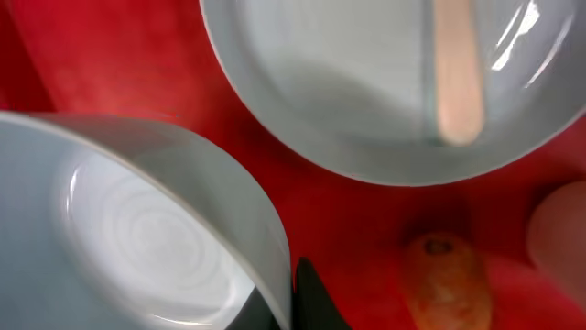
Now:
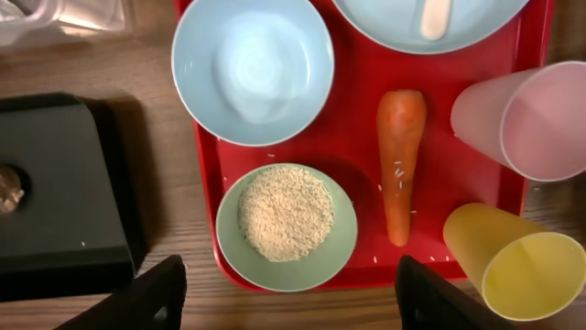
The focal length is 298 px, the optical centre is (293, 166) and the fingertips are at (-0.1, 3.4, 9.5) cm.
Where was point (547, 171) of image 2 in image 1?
out of view
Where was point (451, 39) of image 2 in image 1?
[499, 135]
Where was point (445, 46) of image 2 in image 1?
[492, 150]
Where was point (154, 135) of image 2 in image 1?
out of view
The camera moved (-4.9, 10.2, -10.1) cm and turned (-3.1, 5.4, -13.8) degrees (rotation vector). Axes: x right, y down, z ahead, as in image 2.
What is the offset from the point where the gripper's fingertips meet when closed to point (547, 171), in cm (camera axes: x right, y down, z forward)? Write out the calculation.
Match in image 1: out of view, so can't triangulate
Depth ≈ 19.9 cm
Right of the camera ≈ 17.2 cm
Down from the camera ≈ 0.4 cm
Offset = (right, down, depth) - fingertips = (17.2, 0.4, 19.9) - (-0.1, 3.4, 9.5) = (17.3, -3.0, 10.4) cm
Between the fingers? no
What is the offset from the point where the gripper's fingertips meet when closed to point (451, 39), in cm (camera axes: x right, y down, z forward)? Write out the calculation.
Match in image 1: (499, 135)
Lens distortion: small
Corrected for the turn = (499, 135) rotated by (3.1, -5.4, 13.8) degrees = (464, 165)
Parallax in y = 165 - 39 = 126 px
Pixels from centre = 165 - 166 = -1 px
Depth = (focal length * move down - pixels from centre * move ahead) / parallax = (298 * 10.2 - (-1) * (-10.1)) / 126 = (3039.6 - 10.1) / 126 = 3029.5 / 126 = 24.0 cm
Right of the camera ≈ 12.9 cm
Down from the camera ≈ -10.3 cm
Offset = (right, down, depth) - fingertips = (12.9, -10.3, 24.0) - (-0.1, 3.4, 9.5) = (13.0, -13.7, 14.5) cm
Between the fingers? no
